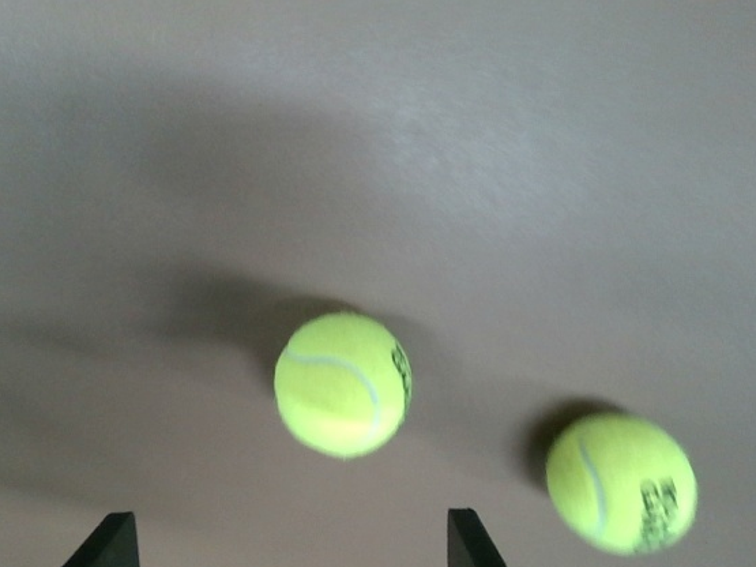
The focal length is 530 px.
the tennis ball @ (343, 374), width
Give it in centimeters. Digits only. 6.3
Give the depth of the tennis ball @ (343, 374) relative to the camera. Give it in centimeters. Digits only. 23.5
